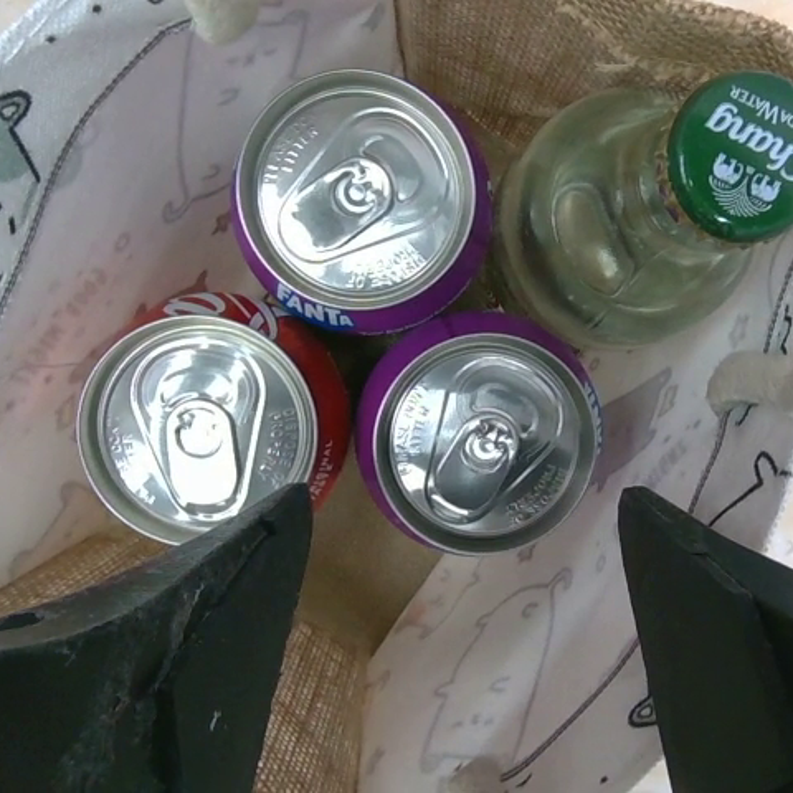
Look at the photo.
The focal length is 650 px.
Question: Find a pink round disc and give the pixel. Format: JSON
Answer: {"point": null}

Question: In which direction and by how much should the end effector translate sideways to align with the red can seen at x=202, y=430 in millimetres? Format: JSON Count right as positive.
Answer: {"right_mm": -60}

